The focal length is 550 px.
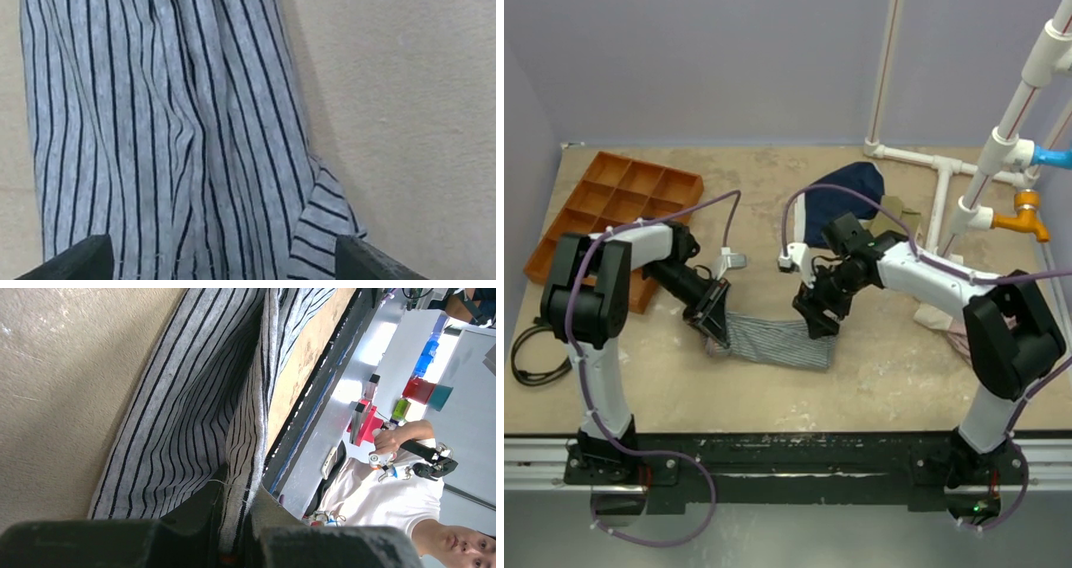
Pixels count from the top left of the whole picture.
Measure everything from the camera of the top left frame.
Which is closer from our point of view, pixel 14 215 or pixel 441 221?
pixel 441 221

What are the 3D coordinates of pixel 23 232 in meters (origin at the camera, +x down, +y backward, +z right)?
(0.038, -0.225, -0.093)

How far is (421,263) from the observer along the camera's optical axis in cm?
19.6

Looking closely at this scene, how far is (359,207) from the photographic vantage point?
0.196 meters

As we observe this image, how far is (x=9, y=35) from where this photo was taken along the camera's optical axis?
209 millimetres

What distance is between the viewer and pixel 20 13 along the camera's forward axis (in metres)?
0.202

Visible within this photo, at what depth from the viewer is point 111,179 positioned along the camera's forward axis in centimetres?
18.5

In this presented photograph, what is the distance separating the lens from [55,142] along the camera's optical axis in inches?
7.49

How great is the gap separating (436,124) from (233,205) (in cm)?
7.4

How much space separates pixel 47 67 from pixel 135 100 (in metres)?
0.036

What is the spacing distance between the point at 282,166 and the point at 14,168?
11.1cm

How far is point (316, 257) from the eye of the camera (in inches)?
7.63

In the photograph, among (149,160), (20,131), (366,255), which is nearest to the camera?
(366,255)

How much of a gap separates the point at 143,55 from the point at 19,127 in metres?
0.072

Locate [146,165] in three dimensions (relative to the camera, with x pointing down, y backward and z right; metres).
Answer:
(0.008, -0.179, -0.033)

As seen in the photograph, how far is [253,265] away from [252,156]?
40mm

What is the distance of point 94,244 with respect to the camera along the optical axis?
0.133 meters

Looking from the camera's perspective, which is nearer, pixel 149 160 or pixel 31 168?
pixel 149 160

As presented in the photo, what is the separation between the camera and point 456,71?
18.1cm

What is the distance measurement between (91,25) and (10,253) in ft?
0.370

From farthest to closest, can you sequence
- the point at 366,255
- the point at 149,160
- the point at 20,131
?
the point at 20,131
the point at 149,160
the point at 366,255

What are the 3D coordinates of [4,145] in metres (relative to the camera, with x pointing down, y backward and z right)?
(0.002, -0.219, -0.099)

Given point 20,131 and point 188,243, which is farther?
point 20,131
